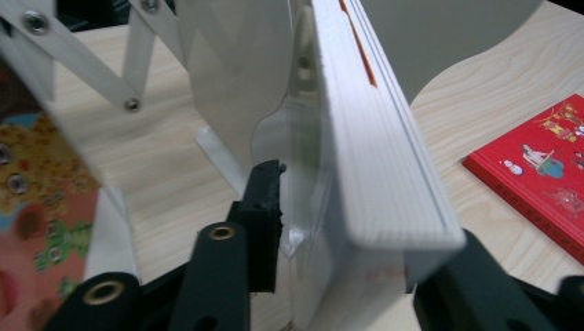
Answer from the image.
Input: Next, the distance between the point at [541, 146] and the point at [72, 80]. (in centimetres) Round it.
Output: 39 centimetres
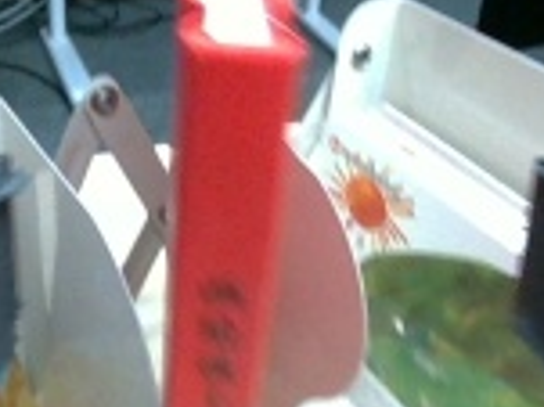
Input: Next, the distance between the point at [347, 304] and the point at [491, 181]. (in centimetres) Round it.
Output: 8 centimetres
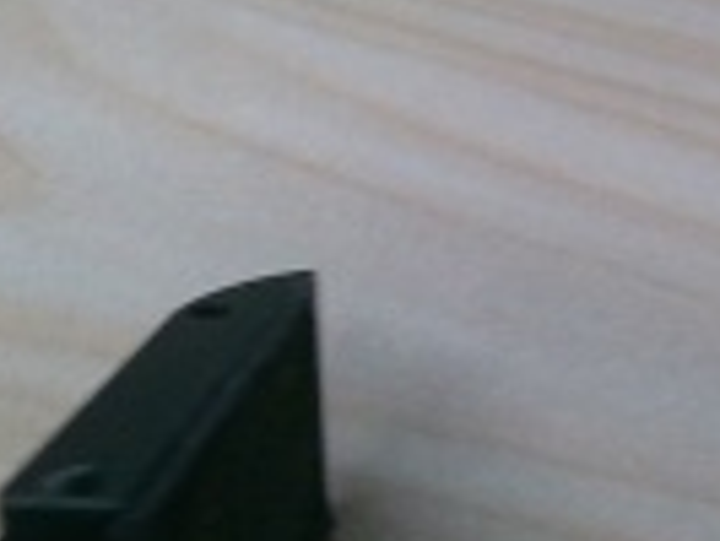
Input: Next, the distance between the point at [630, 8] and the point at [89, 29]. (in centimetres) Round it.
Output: 6 centimetres
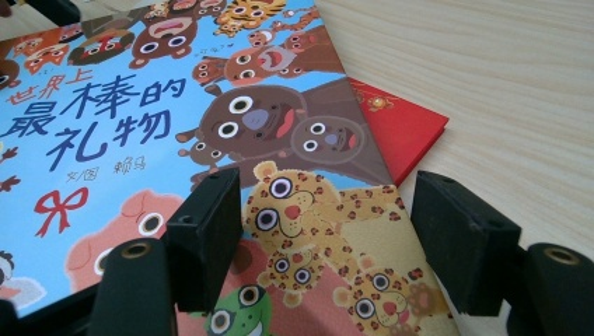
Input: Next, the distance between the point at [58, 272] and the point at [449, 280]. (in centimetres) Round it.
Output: 13 centimetres
